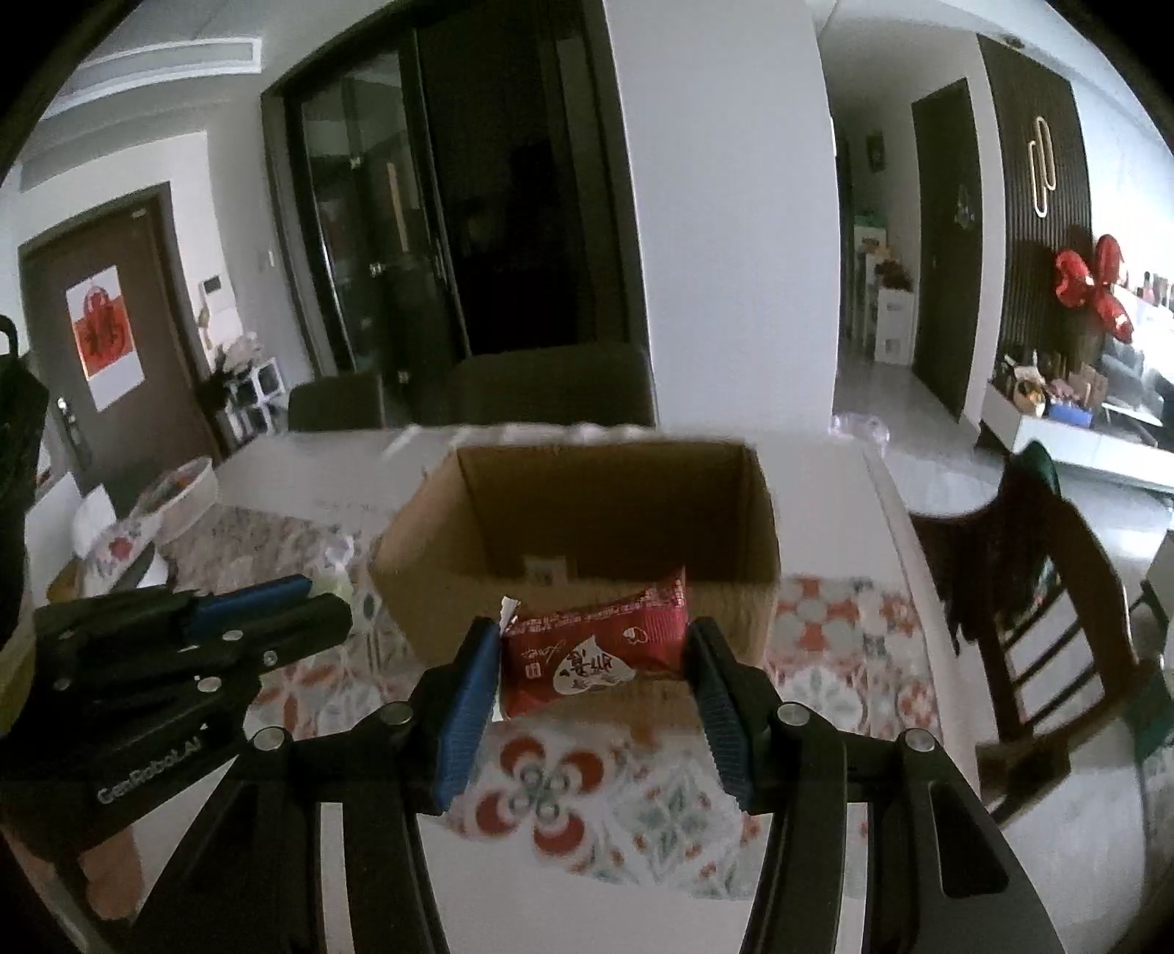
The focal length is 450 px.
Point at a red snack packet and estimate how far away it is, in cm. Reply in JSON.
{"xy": [560, 654], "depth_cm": 10.3}
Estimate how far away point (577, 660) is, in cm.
10.2
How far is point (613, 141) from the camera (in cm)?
97.0
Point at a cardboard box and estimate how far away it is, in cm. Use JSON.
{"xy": [552, 525], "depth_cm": 37.2}
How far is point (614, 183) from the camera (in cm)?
105.2
